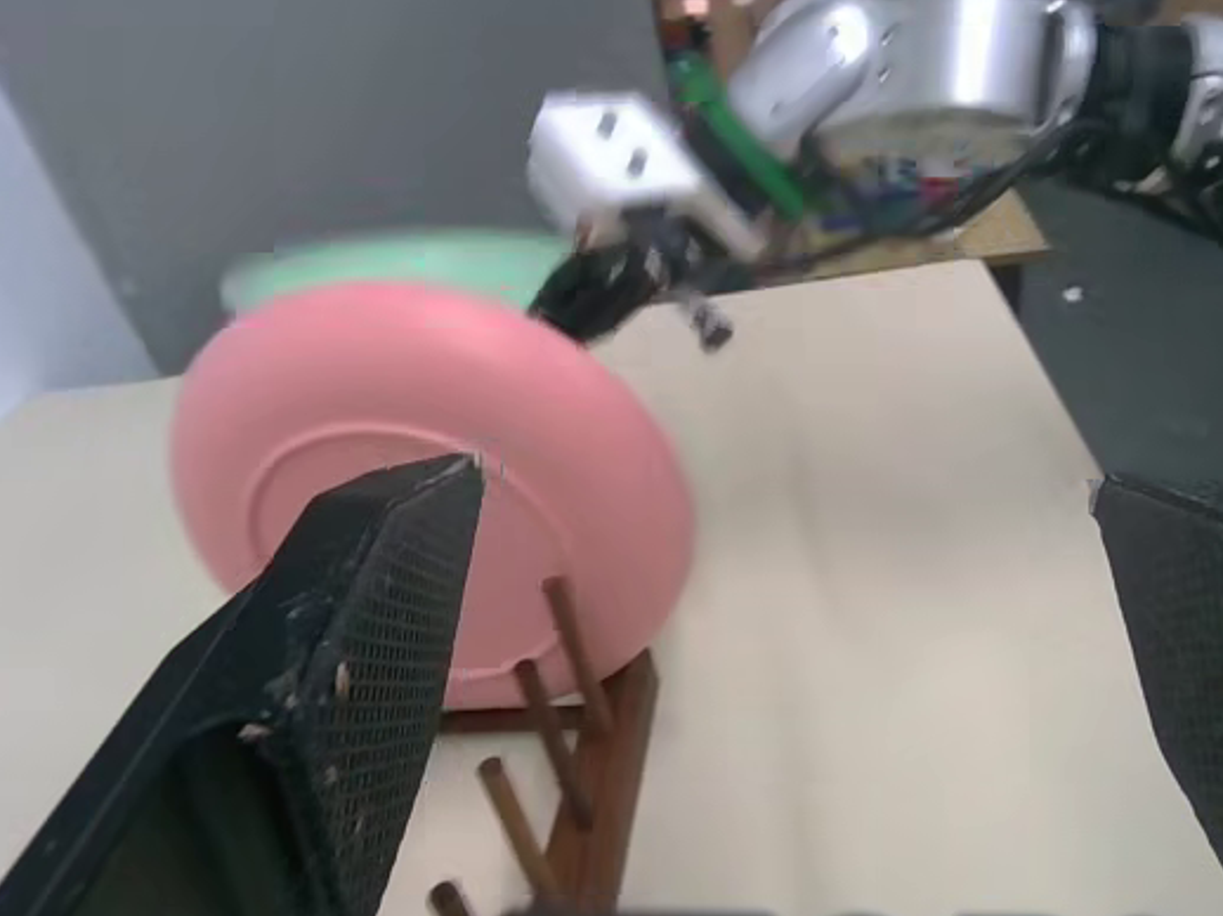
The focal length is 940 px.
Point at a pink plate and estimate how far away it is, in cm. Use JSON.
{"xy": [341, 381], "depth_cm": 25.8}
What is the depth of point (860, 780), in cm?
33.6
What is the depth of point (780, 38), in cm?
32.5
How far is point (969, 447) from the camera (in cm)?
49.2
